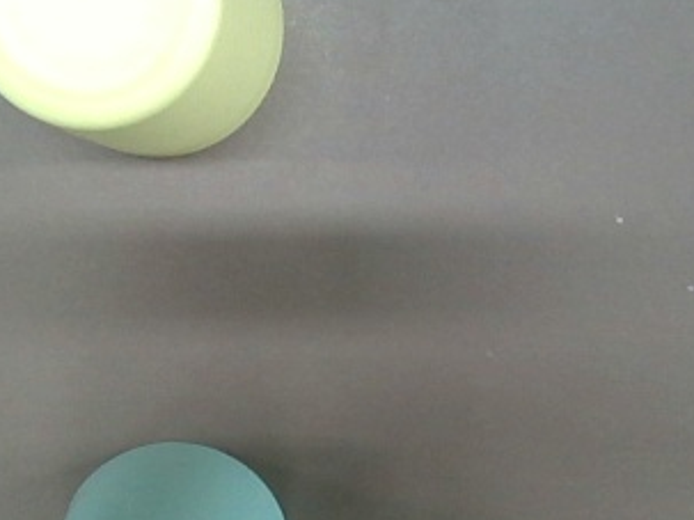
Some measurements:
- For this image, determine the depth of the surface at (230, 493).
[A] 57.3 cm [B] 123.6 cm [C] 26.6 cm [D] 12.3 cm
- C
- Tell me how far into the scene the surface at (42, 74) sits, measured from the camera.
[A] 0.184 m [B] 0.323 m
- A
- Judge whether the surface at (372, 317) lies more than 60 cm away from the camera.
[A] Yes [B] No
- B
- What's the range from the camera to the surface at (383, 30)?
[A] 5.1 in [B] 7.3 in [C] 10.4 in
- C
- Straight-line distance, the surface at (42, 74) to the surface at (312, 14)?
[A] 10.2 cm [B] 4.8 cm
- A
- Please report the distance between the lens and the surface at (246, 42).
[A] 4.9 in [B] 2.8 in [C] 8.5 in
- C
